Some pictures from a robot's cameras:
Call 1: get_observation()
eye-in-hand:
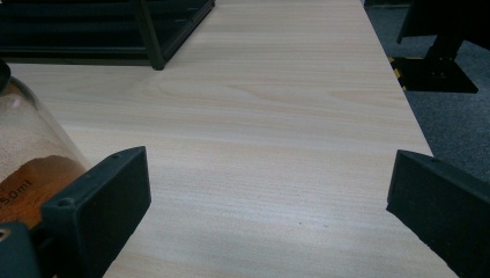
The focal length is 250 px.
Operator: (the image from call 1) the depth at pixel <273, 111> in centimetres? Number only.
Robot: 24.0
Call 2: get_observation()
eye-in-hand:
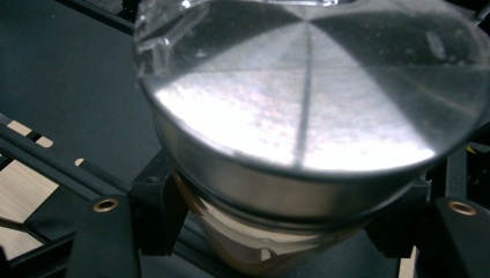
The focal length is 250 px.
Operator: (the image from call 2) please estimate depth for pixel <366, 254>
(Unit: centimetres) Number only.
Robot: 18.1
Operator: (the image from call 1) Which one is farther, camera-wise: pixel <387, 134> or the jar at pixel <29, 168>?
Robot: pixel <387, 134>
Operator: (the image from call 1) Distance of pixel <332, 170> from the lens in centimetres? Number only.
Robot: 18.6
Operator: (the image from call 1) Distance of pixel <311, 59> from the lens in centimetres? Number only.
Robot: 30.9
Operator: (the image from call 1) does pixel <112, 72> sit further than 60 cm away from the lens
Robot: No
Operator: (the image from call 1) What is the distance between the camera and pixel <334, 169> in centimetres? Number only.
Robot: 18.6
